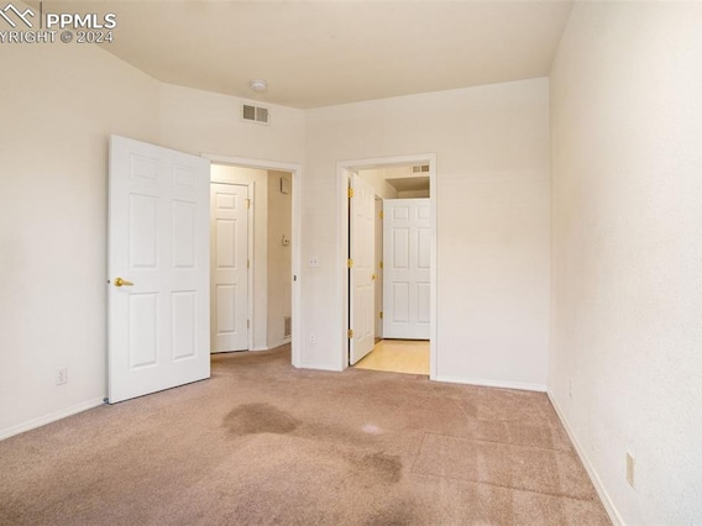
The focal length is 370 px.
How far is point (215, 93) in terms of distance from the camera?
356 cm

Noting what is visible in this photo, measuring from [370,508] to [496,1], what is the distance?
2.84 metres

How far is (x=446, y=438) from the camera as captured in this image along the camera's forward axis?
2255 millimetres

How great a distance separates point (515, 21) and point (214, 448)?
10.7 ft

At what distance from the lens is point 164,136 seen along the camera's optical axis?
3.43m

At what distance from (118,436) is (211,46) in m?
2.75

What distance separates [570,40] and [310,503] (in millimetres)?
3013

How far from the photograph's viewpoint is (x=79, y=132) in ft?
8.90

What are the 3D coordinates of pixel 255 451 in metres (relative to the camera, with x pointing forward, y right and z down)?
(2.12, -0.54, 1.07)

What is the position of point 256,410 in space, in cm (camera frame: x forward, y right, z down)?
(273, -69, 108)

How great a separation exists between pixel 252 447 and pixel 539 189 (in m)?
2.95

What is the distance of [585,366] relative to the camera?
199 centimetres

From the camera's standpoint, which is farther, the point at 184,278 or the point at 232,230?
the point at 232,230

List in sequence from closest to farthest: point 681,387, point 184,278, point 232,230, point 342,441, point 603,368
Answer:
point 681,387
point 603,368
point 342,441
point 184,278
point 232,230

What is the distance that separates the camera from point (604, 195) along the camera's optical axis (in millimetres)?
1685

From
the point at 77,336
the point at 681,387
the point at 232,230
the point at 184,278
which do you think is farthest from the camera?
the point at 232,230

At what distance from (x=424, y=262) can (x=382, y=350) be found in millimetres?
1465

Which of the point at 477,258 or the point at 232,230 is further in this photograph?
the point at 232,230

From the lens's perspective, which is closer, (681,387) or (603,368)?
(681,387)

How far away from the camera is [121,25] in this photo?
100 inches

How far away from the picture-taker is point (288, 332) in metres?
5.08

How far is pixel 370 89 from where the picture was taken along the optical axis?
343 centimetres

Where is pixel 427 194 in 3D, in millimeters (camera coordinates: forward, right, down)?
(6961, 1433, -1285)
